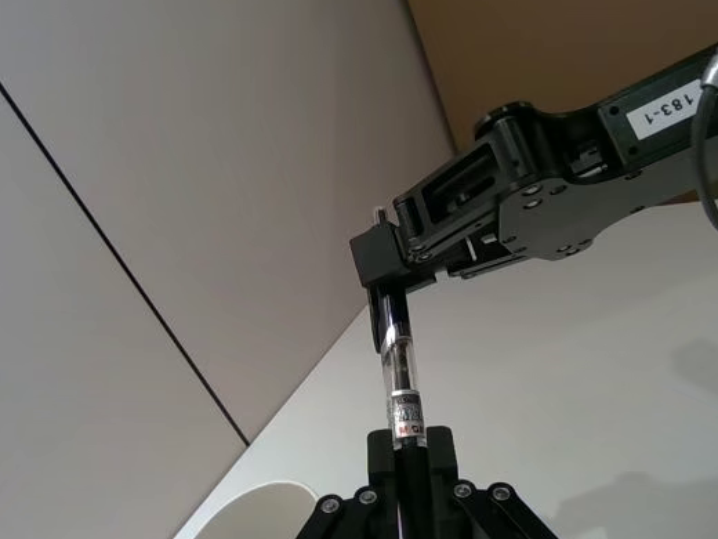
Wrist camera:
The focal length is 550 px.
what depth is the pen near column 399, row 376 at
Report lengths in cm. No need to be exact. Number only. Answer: 18
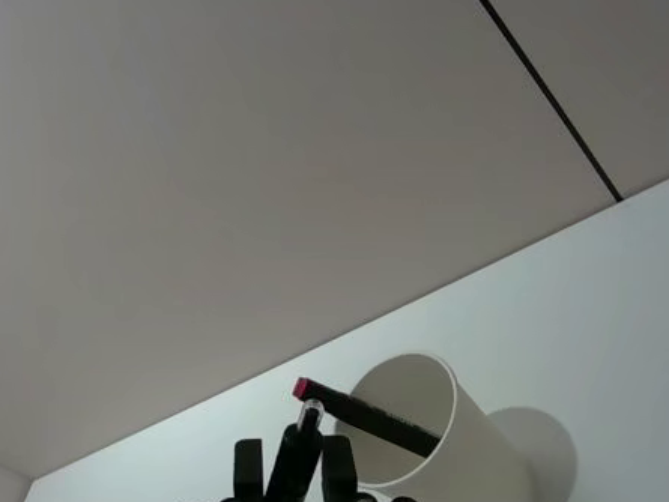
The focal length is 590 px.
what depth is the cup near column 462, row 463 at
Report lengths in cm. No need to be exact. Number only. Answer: 32
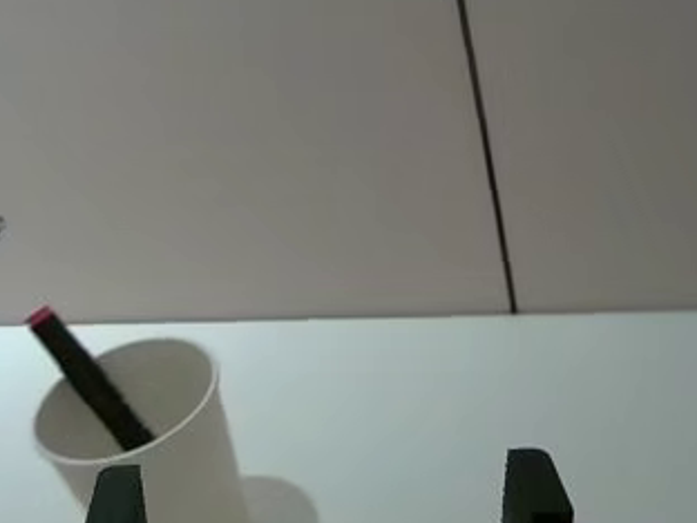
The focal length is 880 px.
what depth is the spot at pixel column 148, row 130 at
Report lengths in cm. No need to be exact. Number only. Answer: 58
